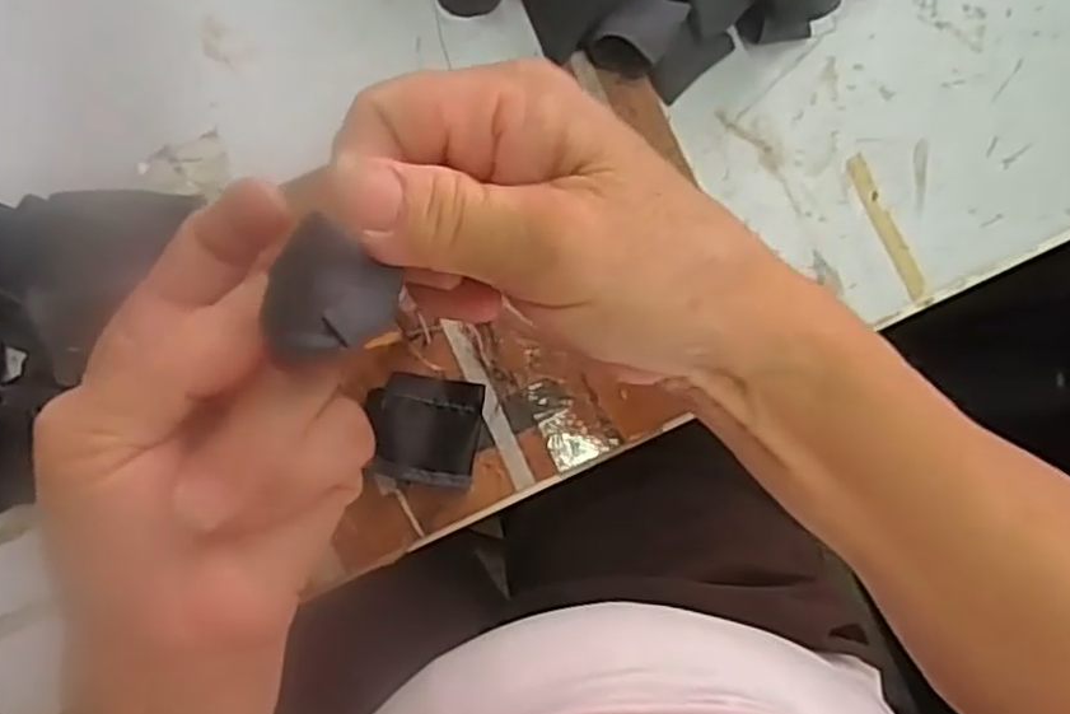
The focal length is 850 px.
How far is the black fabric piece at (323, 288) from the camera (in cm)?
17.9
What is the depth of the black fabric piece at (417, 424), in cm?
39.3
